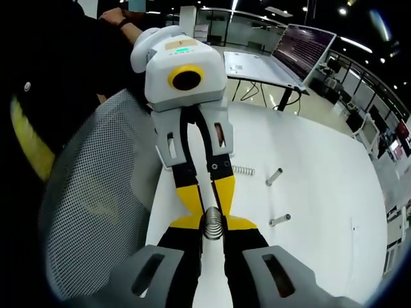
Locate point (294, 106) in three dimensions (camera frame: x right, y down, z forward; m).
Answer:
(1.627, -0.975, 2.158)

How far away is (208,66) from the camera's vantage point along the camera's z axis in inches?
3.39

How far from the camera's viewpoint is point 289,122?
444 mm

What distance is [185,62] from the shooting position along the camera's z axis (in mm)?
78

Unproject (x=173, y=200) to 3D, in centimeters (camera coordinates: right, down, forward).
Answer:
(-7.3, 8.4, 24.7)

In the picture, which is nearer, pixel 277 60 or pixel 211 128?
pixel 211 128

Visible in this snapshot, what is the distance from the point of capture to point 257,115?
1.441 ft

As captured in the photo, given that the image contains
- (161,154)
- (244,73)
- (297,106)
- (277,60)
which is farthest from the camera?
(297,106)

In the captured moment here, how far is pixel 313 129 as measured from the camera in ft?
1.471

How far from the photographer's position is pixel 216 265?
181 mm

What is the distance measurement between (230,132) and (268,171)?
21.4cm

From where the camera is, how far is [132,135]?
0.227m

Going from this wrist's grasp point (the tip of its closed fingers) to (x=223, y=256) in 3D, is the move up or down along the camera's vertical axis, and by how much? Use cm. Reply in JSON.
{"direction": "down", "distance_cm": 11.3}

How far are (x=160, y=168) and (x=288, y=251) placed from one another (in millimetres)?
341

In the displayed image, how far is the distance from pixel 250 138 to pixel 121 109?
0.322 m

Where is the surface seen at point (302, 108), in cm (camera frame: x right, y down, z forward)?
(187.5, -98.3, 218.9)

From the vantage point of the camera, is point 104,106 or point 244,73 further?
point 244,73

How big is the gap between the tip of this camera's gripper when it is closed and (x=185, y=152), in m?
0.073

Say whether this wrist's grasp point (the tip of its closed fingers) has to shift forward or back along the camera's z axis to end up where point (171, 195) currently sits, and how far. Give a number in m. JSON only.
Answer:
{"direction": "forward", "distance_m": 0.128}

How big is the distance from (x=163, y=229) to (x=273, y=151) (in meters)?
0.326

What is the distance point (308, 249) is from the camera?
190 millimetres

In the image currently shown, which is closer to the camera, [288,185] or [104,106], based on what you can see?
[104,106]

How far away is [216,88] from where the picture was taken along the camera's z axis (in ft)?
0.372

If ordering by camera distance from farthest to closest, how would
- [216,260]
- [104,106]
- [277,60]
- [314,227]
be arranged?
[277,60] → [314,227] → [216,260] → [104,106]

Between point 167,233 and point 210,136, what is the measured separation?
0.097 meters

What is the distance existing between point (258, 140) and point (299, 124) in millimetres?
249

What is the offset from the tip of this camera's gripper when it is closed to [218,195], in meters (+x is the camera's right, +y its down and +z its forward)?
(0.004, -0.024, 0.002)
